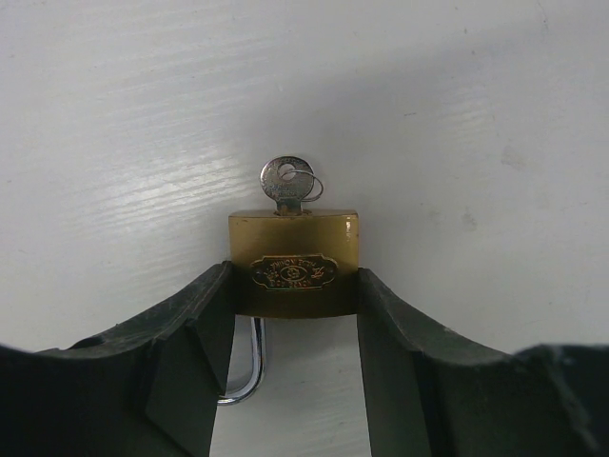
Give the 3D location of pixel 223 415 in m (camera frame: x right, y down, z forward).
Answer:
(-0.038, 0.081, 0.163)

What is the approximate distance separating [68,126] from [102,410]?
0.123m

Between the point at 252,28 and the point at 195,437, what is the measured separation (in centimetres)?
13.5

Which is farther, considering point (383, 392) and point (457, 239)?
point (457, 239)

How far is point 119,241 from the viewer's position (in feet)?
0.484

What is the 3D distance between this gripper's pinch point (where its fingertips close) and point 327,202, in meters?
0.031

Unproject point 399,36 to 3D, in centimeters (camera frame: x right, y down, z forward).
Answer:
(3.5, -7.5, 14.2)

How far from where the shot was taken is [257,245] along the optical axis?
13.5 cm

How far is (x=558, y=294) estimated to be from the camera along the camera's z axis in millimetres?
164

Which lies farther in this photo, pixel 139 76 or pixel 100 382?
pixel 139 76

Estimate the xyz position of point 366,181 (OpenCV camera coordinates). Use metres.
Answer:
(0.023, -0.020, 0.150)

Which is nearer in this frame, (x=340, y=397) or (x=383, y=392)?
(x=383, y=392)

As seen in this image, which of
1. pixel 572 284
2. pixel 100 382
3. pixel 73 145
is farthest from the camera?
pixel 572 284

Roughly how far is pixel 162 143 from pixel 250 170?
0.116 feet

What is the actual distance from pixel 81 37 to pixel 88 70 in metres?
0.012

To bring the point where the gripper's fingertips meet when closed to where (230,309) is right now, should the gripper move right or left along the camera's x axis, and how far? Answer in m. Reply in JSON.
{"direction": "left", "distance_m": 0.022}

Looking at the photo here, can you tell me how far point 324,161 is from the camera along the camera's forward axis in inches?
5.81

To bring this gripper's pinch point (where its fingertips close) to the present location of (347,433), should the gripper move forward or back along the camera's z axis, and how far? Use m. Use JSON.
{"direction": "forward", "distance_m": 0.019}

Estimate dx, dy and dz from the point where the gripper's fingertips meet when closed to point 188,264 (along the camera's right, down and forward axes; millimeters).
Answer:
(-44, -3, 1)

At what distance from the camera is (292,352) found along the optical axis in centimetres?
16.0

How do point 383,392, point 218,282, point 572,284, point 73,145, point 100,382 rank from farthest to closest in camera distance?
point 572,284 > point 73,145 > point 218,282 > point 383,392 > point 100,382

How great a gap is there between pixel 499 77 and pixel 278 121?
0.090m

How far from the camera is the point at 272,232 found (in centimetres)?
13.3

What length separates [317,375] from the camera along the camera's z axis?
16.2cm

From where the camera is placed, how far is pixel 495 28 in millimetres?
144

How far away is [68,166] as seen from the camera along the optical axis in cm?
14.2

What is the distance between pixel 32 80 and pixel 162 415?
0.440 feet
